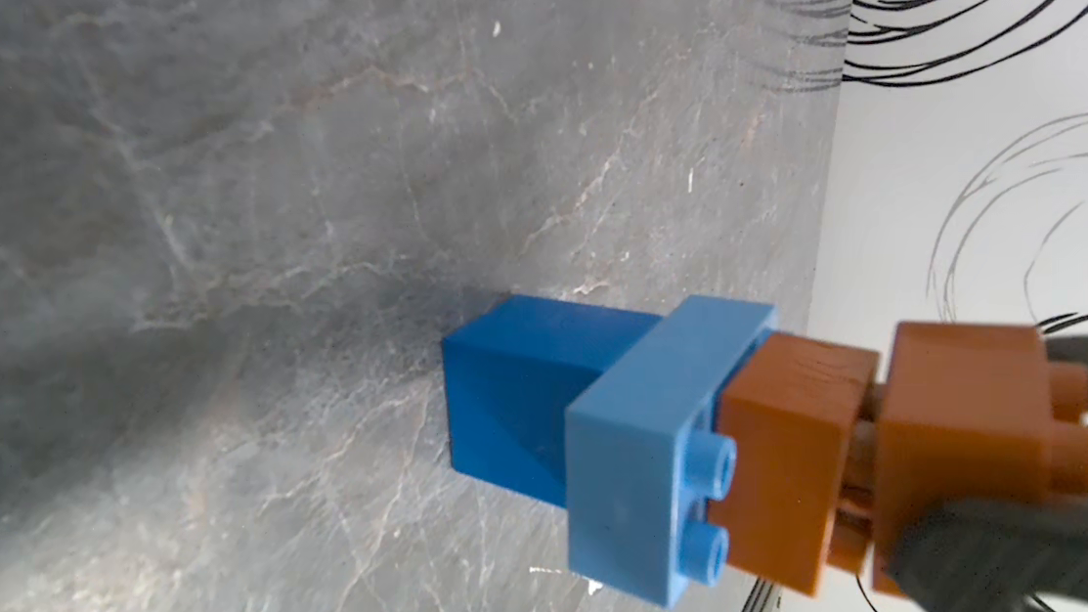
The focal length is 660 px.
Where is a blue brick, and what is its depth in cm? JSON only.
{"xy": [649, 459], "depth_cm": 10.0}
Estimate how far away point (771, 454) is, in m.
0.104
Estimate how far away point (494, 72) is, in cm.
14.3
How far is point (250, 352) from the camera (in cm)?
10.3
